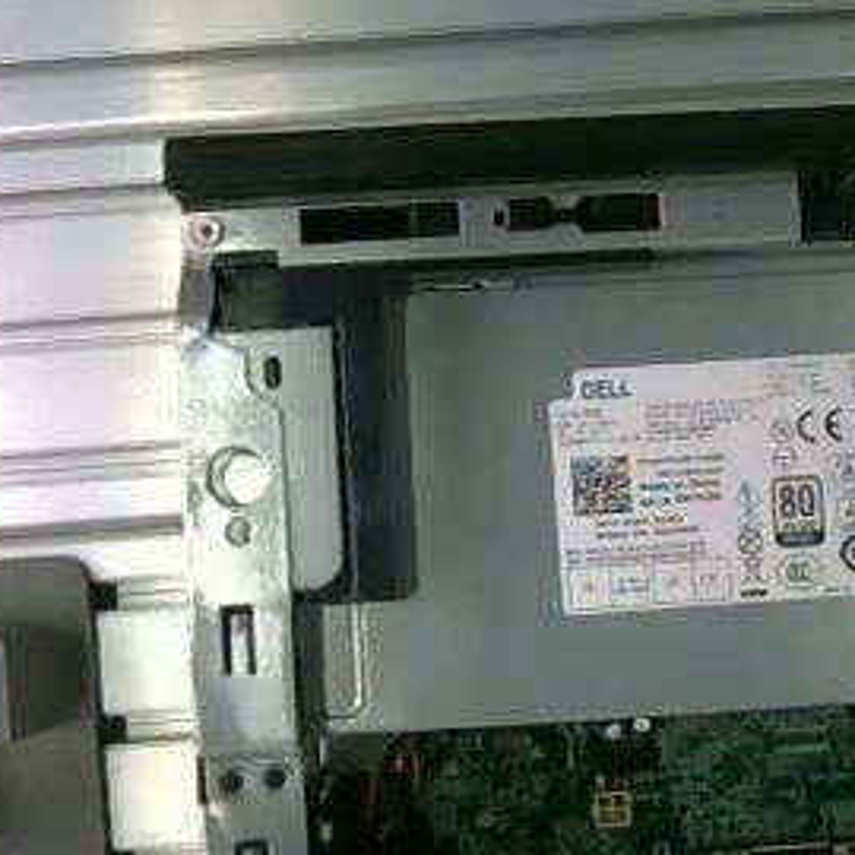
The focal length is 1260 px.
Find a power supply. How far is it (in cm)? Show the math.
Pixel: (695, 495)
Endpoints: (673, 258), (703, 710)
Size in pixels = √((703 - 673)² + (710 - 258)²) = 453 px
True size ≈ 7.9 cm
Depth = focal length · true size / size in pixels = 1260 · 7.9 / 453 = 22.0 cm
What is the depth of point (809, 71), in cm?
38.2
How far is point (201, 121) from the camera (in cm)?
37.8
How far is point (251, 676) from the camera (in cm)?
20.4
